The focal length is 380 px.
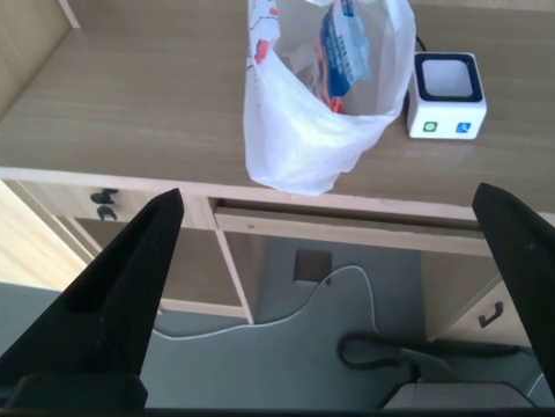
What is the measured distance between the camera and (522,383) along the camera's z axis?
1005 millimetres

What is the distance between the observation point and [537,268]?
9.3cm

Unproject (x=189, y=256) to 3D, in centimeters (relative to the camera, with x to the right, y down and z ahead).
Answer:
(-25.3, 13.9, 109.8)

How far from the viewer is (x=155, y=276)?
0.109 metres

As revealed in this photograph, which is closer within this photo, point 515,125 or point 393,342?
point 515,125

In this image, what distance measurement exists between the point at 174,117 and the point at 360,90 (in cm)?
27.2

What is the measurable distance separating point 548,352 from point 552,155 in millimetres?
540

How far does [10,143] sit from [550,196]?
738 millimetres

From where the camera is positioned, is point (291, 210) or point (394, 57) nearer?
point (394, 57)

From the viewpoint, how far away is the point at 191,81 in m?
0.618

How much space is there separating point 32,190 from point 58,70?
0.207 meters

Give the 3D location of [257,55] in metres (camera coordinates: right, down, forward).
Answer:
(-0.021, -0.160, 0.401)

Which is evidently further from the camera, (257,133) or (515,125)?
(515,125)

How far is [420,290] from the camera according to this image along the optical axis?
113.6 centimetres

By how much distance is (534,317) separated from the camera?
0.094 metres

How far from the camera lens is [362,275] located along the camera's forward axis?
1171mm

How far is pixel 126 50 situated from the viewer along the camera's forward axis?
0.672 metres

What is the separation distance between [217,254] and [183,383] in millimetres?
359

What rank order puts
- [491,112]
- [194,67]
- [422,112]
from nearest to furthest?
1. [422,112]
2. [491,112]
3. [194,67]

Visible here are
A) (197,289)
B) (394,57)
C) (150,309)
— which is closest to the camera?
(150,309)

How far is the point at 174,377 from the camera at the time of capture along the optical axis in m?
1.036

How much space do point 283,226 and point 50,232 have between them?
0.493 meters

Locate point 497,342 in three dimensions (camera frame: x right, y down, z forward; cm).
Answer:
(58.2, 35.3, 97.3)
